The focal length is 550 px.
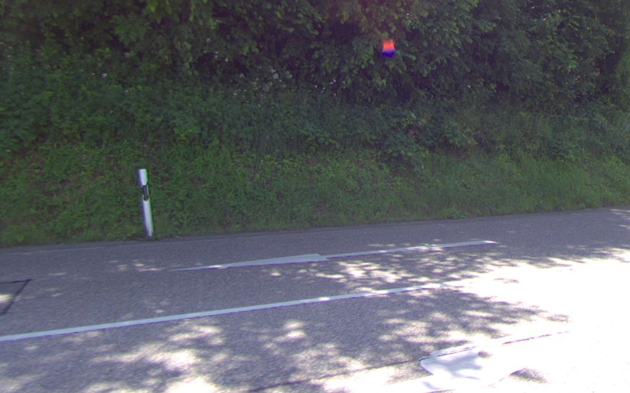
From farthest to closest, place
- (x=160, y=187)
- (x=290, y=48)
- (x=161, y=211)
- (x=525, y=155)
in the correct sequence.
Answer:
1. (x=525, y=155)
2. (x=290, y=48)
3. (x=160, y=187)
4. (x=161, y=211)

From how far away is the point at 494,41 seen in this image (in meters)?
15.9

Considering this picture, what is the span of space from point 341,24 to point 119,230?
26.8 feet

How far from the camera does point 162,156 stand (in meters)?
11.1

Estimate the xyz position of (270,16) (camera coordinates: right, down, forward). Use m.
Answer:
(-1.15, -4.51, 14.37)

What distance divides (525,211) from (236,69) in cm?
720

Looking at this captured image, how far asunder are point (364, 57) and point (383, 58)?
1453mm

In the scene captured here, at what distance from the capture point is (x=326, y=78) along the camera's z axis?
580 inches

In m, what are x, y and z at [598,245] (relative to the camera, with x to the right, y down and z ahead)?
(4.03, 0.70, 7.44)

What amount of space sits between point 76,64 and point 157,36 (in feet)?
5.40

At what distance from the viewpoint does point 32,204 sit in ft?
32.1

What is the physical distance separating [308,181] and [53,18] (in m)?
6.87

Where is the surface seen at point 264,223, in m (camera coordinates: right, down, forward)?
(-0.78, 0.42, 9.21)

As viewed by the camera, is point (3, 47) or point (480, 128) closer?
point (3, 47)

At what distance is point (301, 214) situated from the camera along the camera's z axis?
10422 mm

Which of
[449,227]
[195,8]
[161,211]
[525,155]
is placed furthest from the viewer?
[525,155]

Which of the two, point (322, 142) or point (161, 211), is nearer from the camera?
point (161, 211)

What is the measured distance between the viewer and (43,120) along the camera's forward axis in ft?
35.8

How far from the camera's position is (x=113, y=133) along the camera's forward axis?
1123 centimetres

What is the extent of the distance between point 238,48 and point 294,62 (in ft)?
4.93

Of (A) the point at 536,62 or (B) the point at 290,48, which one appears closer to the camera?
(B) the point at 290,48

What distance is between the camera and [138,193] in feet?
33.8

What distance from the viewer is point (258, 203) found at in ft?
35.6
